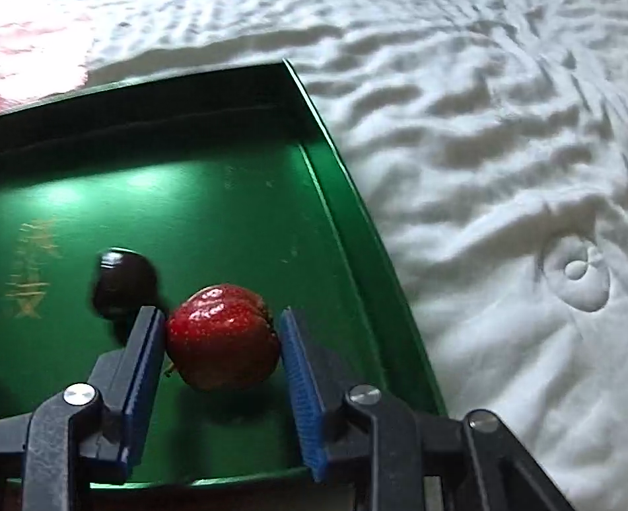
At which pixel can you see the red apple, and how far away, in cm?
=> (223, 336), 10.9 centimeters
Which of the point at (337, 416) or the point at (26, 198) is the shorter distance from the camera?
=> the point at (337, 416)
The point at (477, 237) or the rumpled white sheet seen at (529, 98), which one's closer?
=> the point at (477, 237)
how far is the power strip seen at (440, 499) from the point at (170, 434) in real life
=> I can't spot any power strip.
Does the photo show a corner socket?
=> nope
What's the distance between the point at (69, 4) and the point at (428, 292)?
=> approx. 56.0 centimeters
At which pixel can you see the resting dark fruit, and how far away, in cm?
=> (123, 281), 14.1 centimeters
